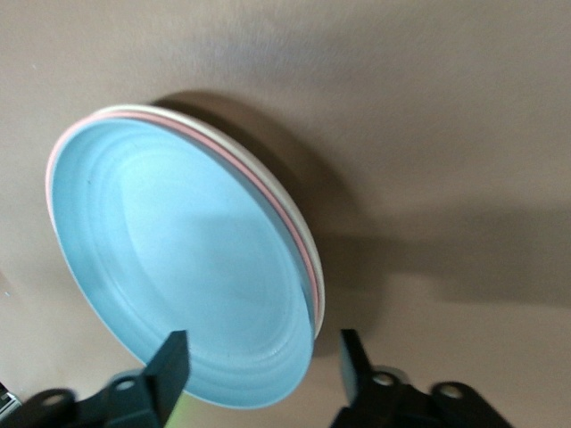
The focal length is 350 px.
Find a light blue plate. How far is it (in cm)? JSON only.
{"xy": [173, 244], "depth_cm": 23.7}
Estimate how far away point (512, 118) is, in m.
0.13
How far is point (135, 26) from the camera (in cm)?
18.5
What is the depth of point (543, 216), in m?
0.14
